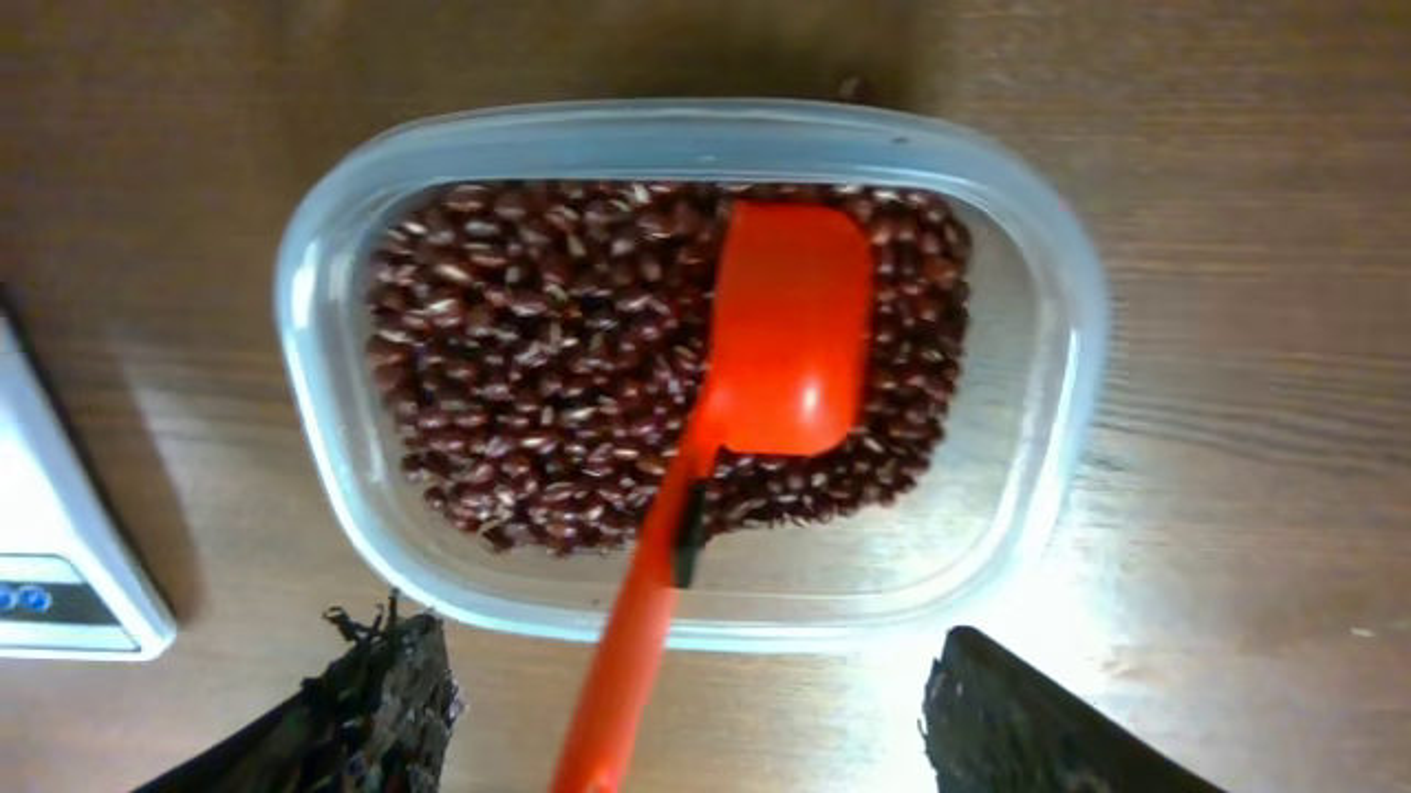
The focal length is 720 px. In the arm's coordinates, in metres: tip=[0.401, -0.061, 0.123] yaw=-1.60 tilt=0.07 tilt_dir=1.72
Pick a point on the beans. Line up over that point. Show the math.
Beans: at (530, 351)
Spot straight below the gripper: (719, 443)
Gap right in the picture ≈ -0.042 m
Gap up in the picture ≈ 0.013 m
Picture right, in the arm's axes = (cos(yaw), sin(yaw)) = (cos(-1.60), sin(-1.60)) = (-0.029, -1.000)
Picture up, in the arm's axes = (-sin(yaw), cos(yaw)) = (1.000, -0.029)
Move = gap right * picture right + gap up * picture up = -0.042 * (-0.029, -1.000) + 0.013 * (1.000, -0.029) = (0.014, 0.042) m
Goal = tip + move = (0.401, -0.061) + (0.014, 0.042) = (0.415, -0.019) m
Length of the move = sqrt(0.014^2 + 0.042^2) = 0.044 m
Already lined up (within 0.02 m)? 0.044 >= 0.02, so no
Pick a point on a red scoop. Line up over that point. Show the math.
Red scoop: at (785, 331)
Spot straight below the gripper: (719, 443)
Gap right in the picture ≈ 0.012 m
Gap up in the picture ≈ 0.022 m
Picture right, in the arm's axes = (cos(yaw), sin(yaw)) = (cos(-1.60), sin(-1.60)) = (-0.029, -1.000)
Picture up, in the arm's axes = (-sin(yaw), cos(yaw)) = (1.000, -0.029)
Move = gap right * picture right + gap up * picture up = 0.012 * (-0.029, -1.000) + 0.022 * (1.000, -0.029) = (0.022, -0.013) m
Goal = tip + move = (0.401, -0.061) + (0.022, -0.013) = (0.423, -0.074) m
Length of the move = sqrt(0.022^2 + (-0.013)^2) = 0.026 m
Already lined up (within 0.02 m)? 0.026 >= 0.02, so no
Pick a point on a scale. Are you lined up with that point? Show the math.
Scale: at (54, 576)
Spot straight below the gripper: (719, 443)
Gap right in the picture ≈ -0.243 m
Gap up in the picture ≈ -0.098 m
Picture right, in the arm's axes = (cos(yaw), sin(yaw)) = (cos(-1.60), sin(-1.60)) = (-0.029, -1.000)
Picture up, in the arm's axes = (-sin(yaw), cos(yaw)) = (1.000, -0.029)
Move = gap right * picture right + gap up * picture up = -0.243 * (-0.029, -1.000) + (-0.098) * (1.000, -0.029) = (-0.091, 0.246) m
Goal = tip + move = (0.401, -0.061) + (-0.091, 0.246) = (0.310, 0.185) m
Length of the move = sqrt((-0.091)^2 + 0.246^2) = 0.262 m
Lined up (within 0.02 m)? 0.262 >= 0.02, so no
